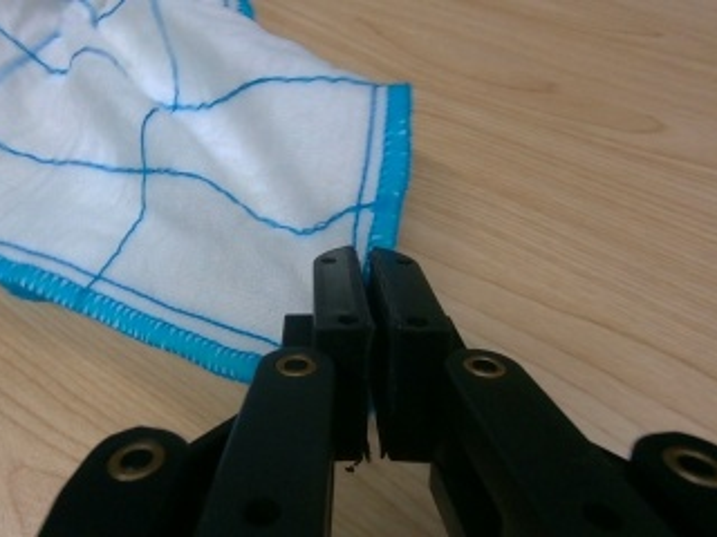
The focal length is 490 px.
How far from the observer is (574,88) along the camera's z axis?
20.9 centimetres

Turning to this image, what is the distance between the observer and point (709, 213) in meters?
0.173

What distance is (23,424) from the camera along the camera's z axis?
124mm

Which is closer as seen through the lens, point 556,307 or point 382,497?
point 382,497

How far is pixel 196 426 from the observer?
12.3 cm

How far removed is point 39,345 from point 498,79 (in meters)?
0.200

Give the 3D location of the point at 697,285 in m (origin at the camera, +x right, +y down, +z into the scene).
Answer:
(0.102, 0.005, 0.156)

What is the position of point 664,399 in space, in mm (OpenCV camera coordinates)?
(80, 35, 136)

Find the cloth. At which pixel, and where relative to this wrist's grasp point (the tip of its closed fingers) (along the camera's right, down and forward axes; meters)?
(119, 144), offset (-0.088, -0.053, 0.062)

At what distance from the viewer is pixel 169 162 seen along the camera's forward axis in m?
0.169

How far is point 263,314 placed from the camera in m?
0.130

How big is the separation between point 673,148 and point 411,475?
15.6cm

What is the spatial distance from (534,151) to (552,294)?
0.063 meters

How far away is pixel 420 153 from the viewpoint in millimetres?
186

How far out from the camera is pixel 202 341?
0.411ft

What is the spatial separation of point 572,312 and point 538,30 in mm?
150

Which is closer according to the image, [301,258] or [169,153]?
[301,258]
